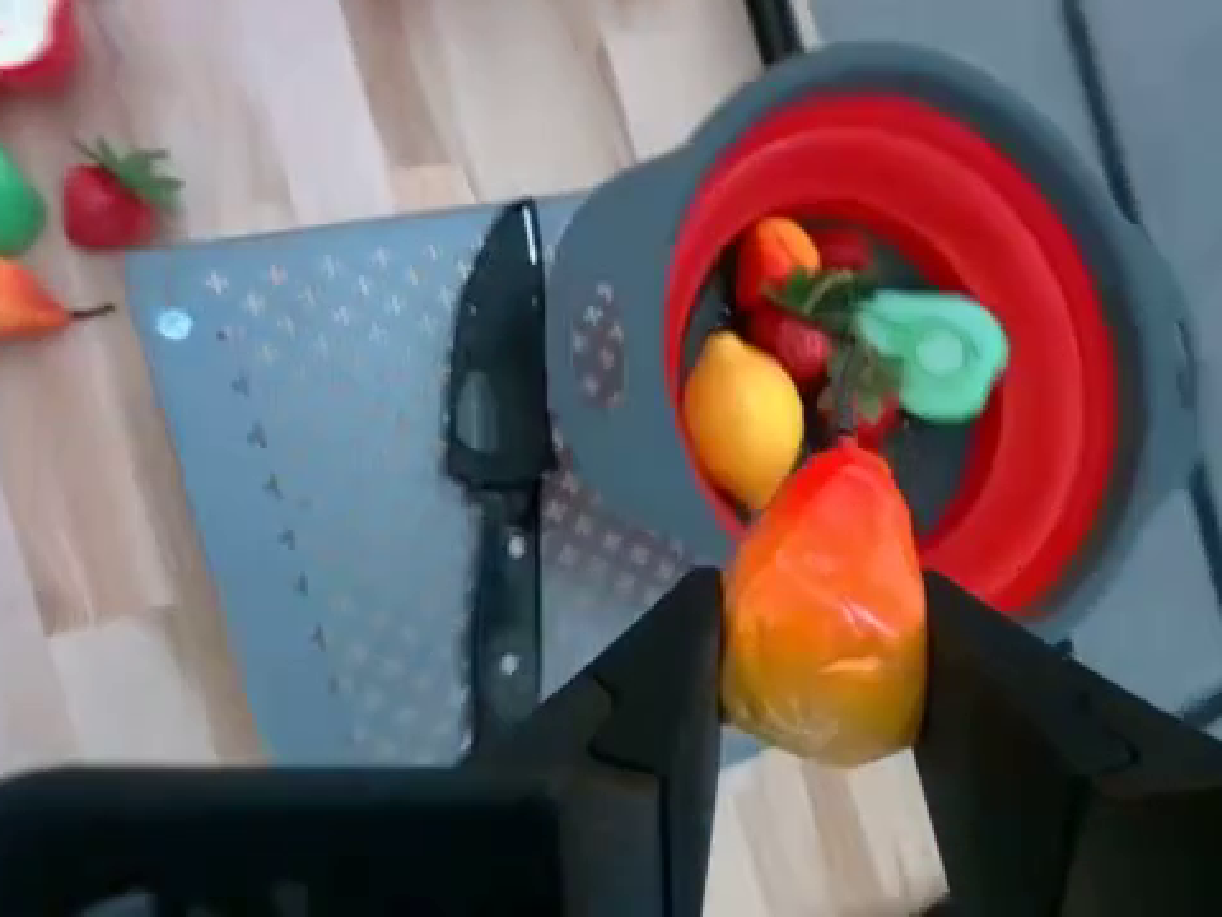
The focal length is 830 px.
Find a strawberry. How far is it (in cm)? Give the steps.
Location: (115, 189)
Opposite edges: (112, 246), (128, 153)
Size in pixels = √((128 - 112)² + (246 - 153)²) = 94 px
Physical size ≈ 3.9 cm
Depth = focal length × physical size / size in pixels = 830 × 3.9 / 94 = 34.4 cm
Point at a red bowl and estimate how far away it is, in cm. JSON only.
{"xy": [869, 161], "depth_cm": 29.8}
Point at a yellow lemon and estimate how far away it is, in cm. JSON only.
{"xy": [744, 406], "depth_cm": 27.4}
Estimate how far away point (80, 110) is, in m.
0.35
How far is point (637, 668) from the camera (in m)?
0.07
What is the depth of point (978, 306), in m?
0.33
